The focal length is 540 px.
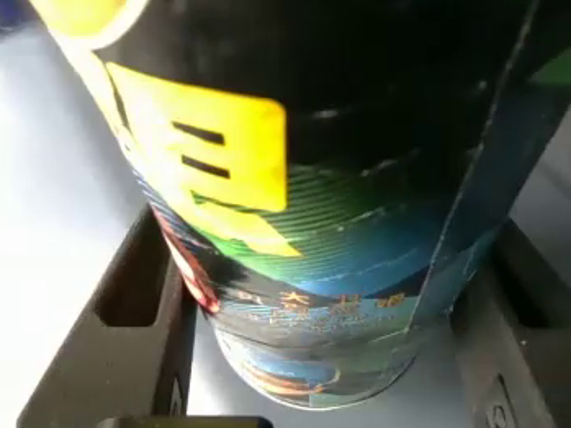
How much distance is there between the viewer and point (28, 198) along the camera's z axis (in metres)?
0.28

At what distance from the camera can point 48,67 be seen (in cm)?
32.7

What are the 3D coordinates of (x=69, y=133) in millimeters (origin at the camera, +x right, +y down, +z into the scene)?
(-123, -46, 299)

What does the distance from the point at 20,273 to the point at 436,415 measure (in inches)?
7.81

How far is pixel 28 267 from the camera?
0.26 m

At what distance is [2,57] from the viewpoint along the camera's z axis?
1.104 ft

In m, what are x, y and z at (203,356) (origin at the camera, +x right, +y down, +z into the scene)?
(-0.034, 0.059, 0.224)

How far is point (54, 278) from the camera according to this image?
0.26 m

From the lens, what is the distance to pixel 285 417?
21.2 cm

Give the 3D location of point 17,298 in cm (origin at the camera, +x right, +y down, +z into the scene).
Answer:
(-12.6, 3.9, 25.2)

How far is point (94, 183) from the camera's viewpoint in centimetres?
27.9

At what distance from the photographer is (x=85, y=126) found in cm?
29.9

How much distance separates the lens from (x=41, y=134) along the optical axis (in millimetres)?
300
